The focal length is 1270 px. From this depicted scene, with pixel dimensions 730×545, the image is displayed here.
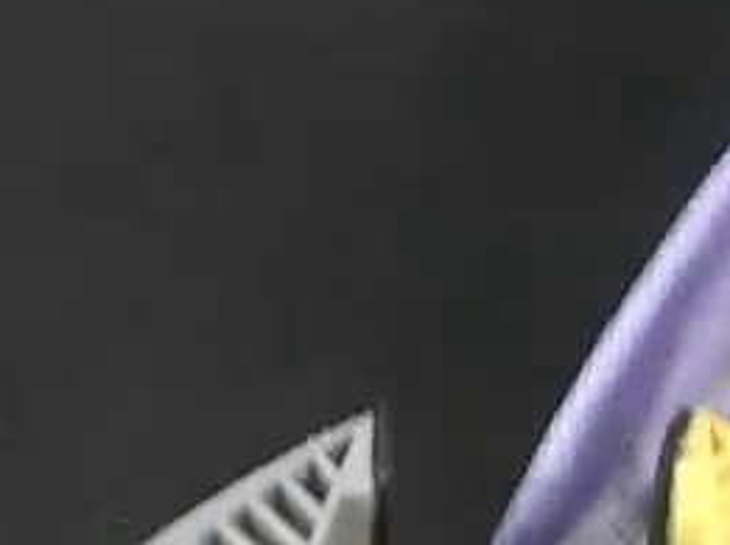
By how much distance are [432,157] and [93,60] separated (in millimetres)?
107

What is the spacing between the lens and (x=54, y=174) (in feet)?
1.240

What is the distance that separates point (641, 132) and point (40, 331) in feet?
0.590

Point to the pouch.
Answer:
[709,255]

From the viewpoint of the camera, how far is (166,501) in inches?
13.92

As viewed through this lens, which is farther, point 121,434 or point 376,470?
point 121,434

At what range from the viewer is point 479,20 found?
37.6 cm

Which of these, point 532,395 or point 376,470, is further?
point 532,395

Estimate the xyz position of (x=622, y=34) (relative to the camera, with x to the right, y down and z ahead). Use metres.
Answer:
(0.077, -0.071, 0.371)

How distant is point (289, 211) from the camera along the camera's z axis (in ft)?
1.212

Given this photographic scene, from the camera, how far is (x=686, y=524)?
0.351ft

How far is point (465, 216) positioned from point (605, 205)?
0.040 metres

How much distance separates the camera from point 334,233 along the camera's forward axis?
1.202 ft

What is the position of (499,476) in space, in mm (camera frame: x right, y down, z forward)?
(36, 54, 345)

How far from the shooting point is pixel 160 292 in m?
0.367

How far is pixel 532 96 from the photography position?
369 mm

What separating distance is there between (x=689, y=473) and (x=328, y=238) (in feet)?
0.841
